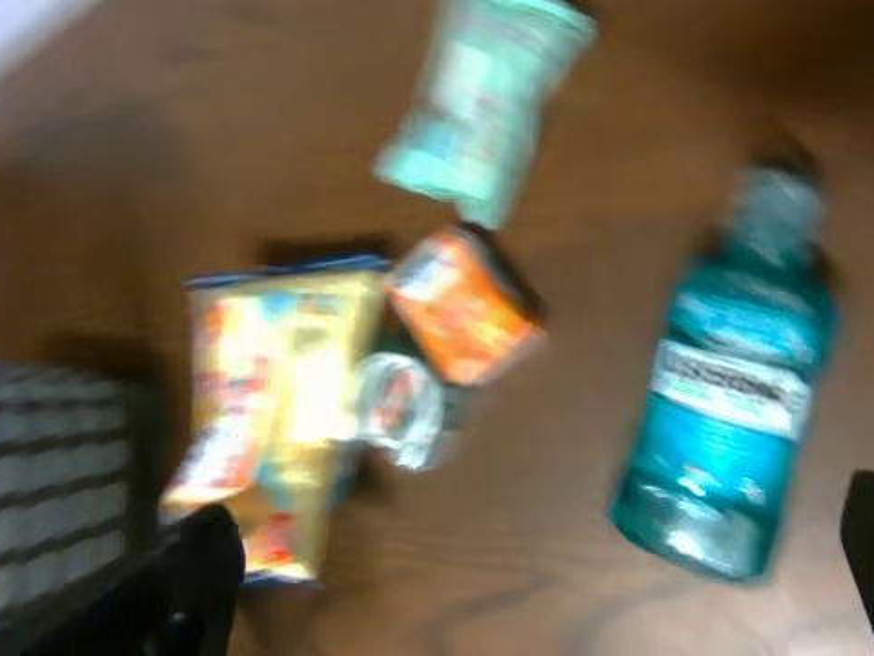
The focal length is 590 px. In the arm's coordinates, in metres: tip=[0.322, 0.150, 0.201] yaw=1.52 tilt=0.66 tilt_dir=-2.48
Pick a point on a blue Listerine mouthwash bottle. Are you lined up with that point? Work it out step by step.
Blue Listerine mouthwash bottle: at (698, 511)
Where the gripper would land, going straight down: (714, 427)
Gap right in the image: about -0.007 m
Gap up in the image: about -0.036 m
Image right, in the arm's axes = (cos(yaw), sin(yaw)) = (cos(1.52), sin(1.52)) = (0.051, 0.999)
Image up, in the arm's axes = (-sin(yaw), cos(yaw)) = (-0.999, 0.051)
Move = gap right * image right + gap up * image up = -0.007 * (0.051, 0.999) + (-0.036) * (-0.999, 0.051) = (0.036, -0.009) m
New position = tip + move = (0.322, 0.150) + (0.036, -0.009) = (0.358, 0.141) m
Length of the move = sqrt(0.036^2 + (-0.009)^2) = 0.037 m
Lined up (within 0.02 m)? 0.037 >= 0.02, so no
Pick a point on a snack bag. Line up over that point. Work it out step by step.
Snack bag: at (284, 321)
Where the gripper would land, going straight down: (714, 427)
Gap right in the image: about -0.235 m
Gap up in the image: about 0.051 m
Image right, in the arm's axes = (cos(yaw), sin(yaw)) = (cos(1.52), sin(1.52)) = (0.051, 0.999)
Image up, in the arm's axes = (-sin(yaw), cos(yaw)) = (-0.999, 0.051)
Move = gap right * image right + gap up * image up = -0.235 * (0.051, 0.999) + 0.051 * (-0.999, 0.051) = (-0.063, -0.232) m
New position = tip + move = (0.322, 0.150) + (-0.063, -0.232) = (0.259, -0.082) m
Length of the move = sqrt((-0.063)^2 + (-0.232)^2) = 0.240 m
Already lined up (within 0.02 m)? 0.240 >= 0.02, so no
